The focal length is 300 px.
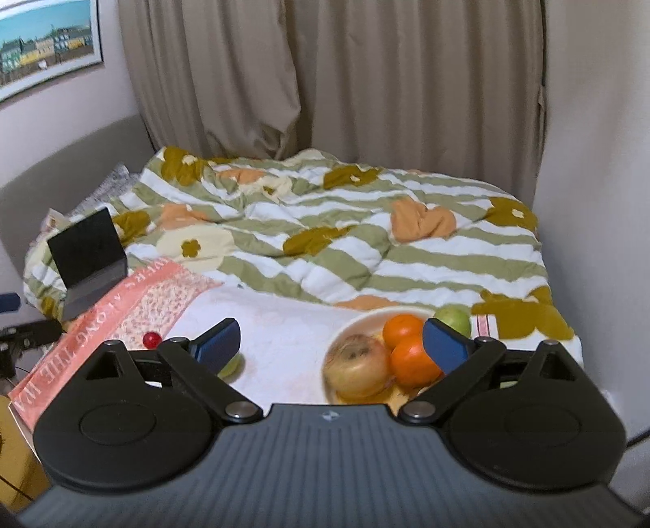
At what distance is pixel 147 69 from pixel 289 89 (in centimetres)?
96.4

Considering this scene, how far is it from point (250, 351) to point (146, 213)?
37.29 inches

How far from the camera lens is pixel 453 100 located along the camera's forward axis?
114.7cm

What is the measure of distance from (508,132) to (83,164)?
6.824 feet

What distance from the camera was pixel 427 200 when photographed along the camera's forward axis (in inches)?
41.87

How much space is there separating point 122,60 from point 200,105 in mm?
719

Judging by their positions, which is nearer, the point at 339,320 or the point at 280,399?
the point at 280,399

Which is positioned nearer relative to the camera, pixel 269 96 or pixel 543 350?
pixel 543 350

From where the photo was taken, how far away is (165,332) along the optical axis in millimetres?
421

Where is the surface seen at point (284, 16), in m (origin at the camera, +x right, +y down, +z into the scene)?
(-0.195, -1.021, 1.030)

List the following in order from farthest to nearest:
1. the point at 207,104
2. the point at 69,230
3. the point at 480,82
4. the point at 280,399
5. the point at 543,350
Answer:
the point at 207,104 → the point at 480,82 → the point at 69,230 → the point at 280,399 → the point at 543,350

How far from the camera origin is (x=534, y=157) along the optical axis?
1.052m

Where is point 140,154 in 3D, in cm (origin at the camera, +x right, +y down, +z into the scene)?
(-114.1, -57.6, 151.0)

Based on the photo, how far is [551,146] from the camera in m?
0.923

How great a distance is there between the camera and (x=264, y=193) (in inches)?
44.70

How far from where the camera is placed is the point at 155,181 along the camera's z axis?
1160 millimetres

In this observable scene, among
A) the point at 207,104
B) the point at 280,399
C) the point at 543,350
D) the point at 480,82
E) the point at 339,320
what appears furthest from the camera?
the point at 207,104

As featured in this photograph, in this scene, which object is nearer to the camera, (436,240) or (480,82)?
(436,240)

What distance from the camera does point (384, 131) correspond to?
135.2 centimetres

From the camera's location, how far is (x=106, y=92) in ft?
3.981

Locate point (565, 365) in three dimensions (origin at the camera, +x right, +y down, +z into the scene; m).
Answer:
(0.069, 0.034, 0.064)

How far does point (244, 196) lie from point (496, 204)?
36.95 inches

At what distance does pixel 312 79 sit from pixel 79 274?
1.287 meters
